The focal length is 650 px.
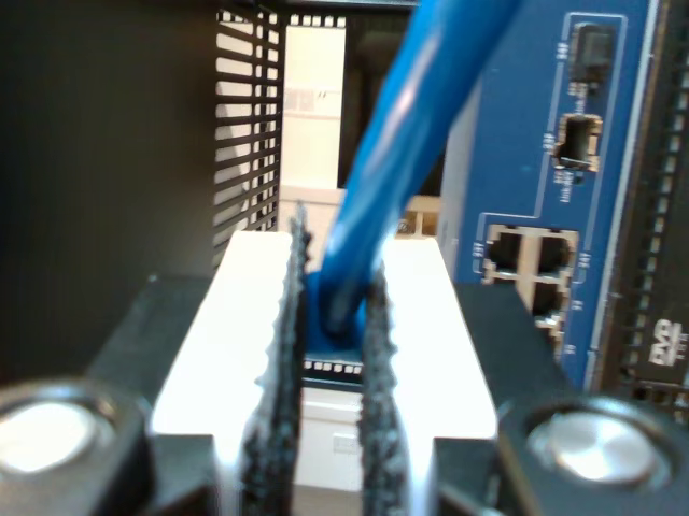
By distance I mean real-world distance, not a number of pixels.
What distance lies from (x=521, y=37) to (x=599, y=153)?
40 mm

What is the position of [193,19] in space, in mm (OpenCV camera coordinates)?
(-90, -134, 373)

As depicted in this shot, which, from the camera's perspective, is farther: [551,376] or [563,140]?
[563,140]

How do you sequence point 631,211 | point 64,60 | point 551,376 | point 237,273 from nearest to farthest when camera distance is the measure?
point 551,376 < point 237,273 < point 631,211 < point 64,60

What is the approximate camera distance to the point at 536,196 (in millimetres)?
197

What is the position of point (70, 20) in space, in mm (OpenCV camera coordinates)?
(-109, -91, 256)

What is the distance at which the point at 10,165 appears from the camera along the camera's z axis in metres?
0.23

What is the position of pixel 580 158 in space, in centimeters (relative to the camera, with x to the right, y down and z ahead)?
(6.7, -2.8, 19.3)

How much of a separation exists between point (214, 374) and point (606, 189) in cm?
15.4

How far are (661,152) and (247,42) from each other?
1.195 feet

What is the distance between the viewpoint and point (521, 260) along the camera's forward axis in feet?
0.66

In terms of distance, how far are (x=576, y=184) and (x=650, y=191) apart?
0.068 feet

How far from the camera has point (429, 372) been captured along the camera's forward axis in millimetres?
74

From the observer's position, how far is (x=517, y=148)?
19.4cm

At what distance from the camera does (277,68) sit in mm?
589

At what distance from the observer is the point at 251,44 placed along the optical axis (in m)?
0.49

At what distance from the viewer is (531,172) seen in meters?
0.20

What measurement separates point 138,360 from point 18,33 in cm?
19.9

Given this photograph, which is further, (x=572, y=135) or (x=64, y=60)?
(x=64, y=60)

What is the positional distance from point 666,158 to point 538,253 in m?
0.04

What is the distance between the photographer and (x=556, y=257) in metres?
0.20

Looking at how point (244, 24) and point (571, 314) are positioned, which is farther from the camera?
point (244, 24)

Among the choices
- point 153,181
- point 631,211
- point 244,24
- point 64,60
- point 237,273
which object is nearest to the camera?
point 237,273
